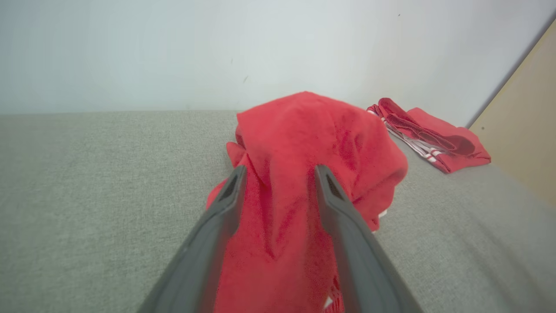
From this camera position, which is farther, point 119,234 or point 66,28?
point 66,28

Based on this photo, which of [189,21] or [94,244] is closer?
[94,244]

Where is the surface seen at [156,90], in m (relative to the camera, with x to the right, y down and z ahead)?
(-0.244, -0.152, 0.415)

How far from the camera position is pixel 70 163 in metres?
0.178

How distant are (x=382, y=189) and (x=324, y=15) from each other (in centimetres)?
47.6

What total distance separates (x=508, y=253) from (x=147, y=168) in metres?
0.424

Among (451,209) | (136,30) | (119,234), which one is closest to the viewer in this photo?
(119,234)

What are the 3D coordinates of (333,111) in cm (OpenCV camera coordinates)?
(3.3, -3.2, 12.5)

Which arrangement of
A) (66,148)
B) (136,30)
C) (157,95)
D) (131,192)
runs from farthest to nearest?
(157,95)
(136,30)
(66,148)
(131,192)

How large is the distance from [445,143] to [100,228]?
0.448m

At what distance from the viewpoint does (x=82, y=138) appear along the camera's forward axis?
0.205 m

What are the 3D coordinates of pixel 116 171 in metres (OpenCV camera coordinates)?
(-0.144, 0.005, 0.184)

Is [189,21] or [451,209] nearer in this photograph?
[451,209]

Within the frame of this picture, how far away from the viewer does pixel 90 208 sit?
0.153 metres

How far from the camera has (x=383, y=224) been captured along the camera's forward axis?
21.8cm

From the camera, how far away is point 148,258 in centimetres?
13.8

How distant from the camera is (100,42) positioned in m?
0.335

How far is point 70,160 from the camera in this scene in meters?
0.181

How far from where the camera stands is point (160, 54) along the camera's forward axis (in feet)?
1.249

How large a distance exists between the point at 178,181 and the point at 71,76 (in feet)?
1.159

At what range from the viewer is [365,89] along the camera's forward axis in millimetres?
637

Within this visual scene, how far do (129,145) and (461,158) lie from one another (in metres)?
0.466

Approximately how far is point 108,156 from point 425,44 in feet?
2.719
